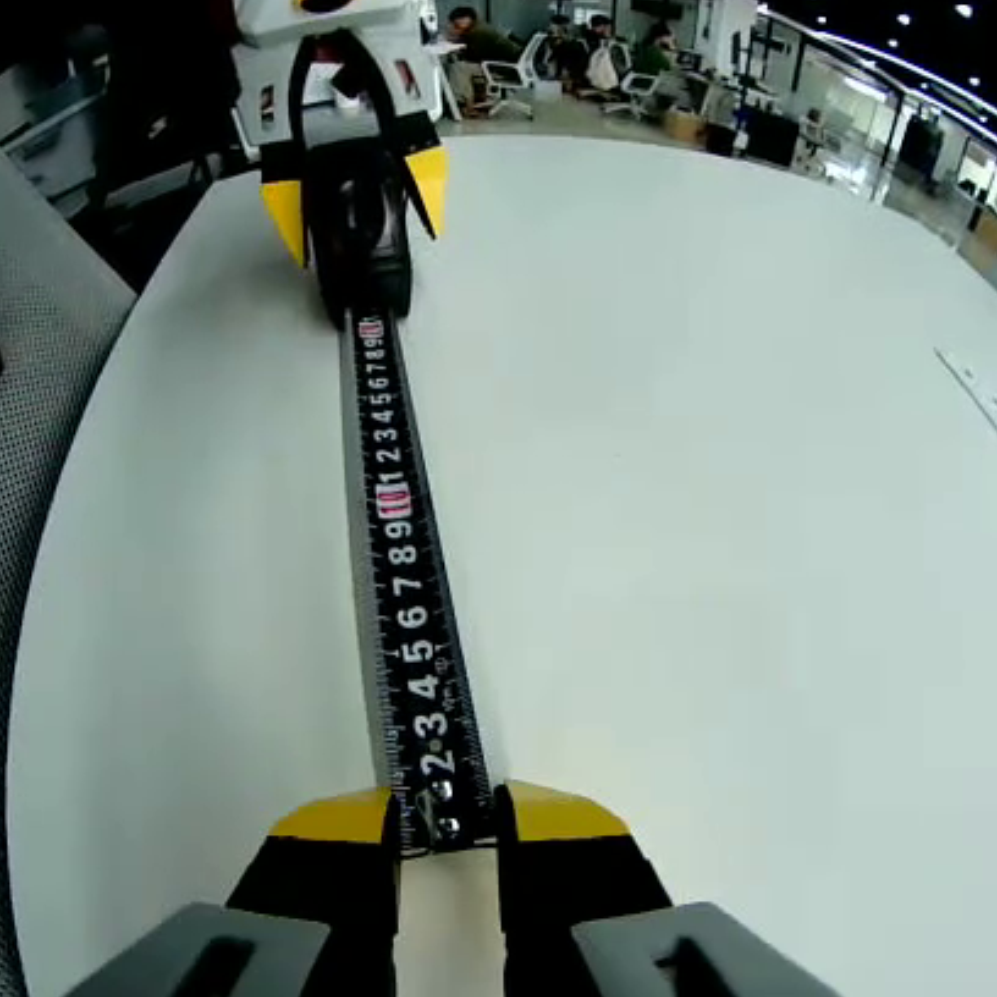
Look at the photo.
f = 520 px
Q: 1 centimeter: is the tape measure at <411, 653> wider than that?
Options: No | Yes
A: Yes
Q: distance from camera to the tape measure at <411, 653>?
Options: 9.5 centimeters | 13.4 centimeters | 18.9 centimeters | 6.8 centimeters
A: 13.4 centimeters
